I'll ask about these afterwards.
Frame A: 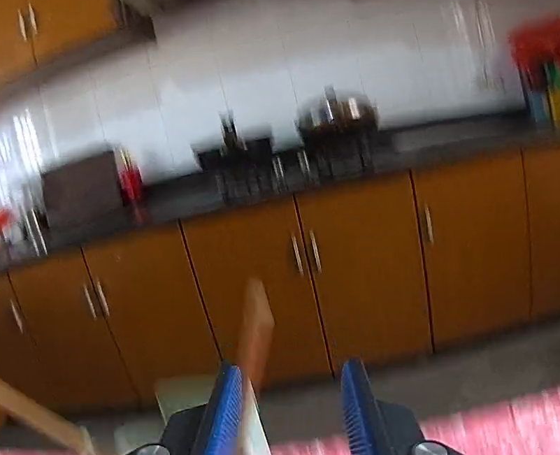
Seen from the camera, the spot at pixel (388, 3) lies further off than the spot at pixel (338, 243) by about 0.34 metres.
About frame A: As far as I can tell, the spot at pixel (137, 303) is 1.42 metres from the camera.
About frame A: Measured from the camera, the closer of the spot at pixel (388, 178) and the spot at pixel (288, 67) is the spot at pixel (388, 178).
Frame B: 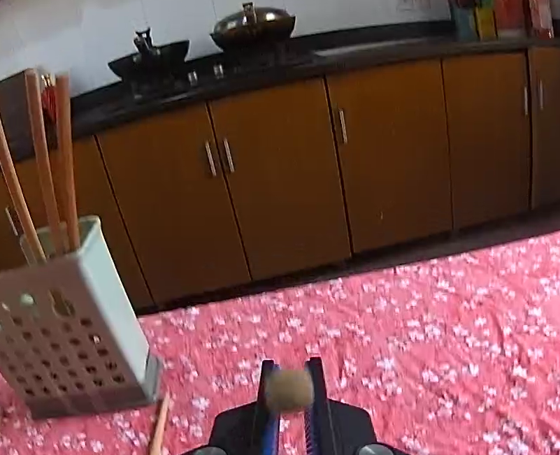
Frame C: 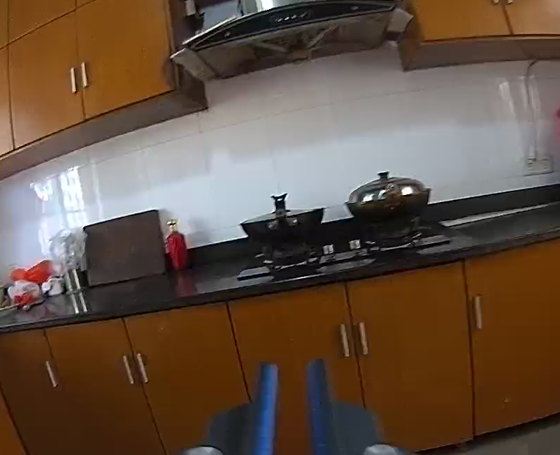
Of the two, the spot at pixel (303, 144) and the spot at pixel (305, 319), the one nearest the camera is the spot at pixel (305, 319).
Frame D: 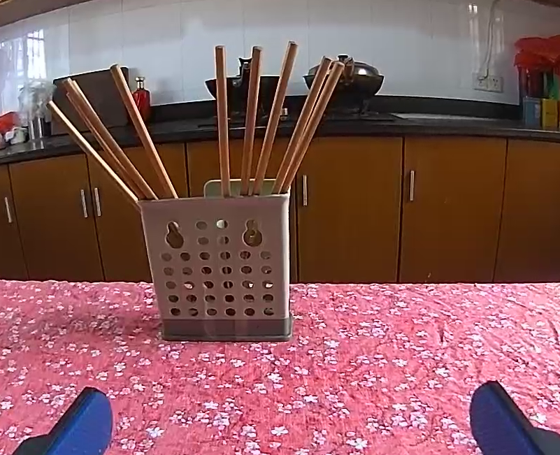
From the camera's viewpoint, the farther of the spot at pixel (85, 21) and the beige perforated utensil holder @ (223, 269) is the spot at pixel (85, 21).
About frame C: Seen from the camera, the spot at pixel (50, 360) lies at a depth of 1.44 metres.
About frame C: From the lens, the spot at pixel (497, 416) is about 1.26 metres away.
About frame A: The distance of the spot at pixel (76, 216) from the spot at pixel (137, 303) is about 0.71 metres.
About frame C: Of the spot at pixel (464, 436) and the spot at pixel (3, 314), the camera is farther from the spot at pixel (3, 314).
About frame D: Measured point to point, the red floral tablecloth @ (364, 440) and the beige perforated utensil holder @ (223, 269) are 0.19 metres apart.
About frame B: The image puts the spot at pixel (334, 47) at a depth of 1.78 metres.
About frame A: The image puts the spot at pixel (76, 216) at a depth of 1.86 metres.
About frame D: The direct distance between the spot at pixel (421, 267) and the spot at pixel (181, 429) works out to 1.42 metres.
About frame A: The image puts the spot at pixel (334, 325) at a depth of 1.43 metres.
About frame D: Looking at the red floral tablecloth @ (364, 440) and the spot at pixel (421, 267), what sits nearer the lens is the red floral tablecloth @ (364, 440).
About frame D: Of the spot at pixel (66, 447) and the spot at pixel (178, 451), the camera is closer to the spot at pixel (66, 447).
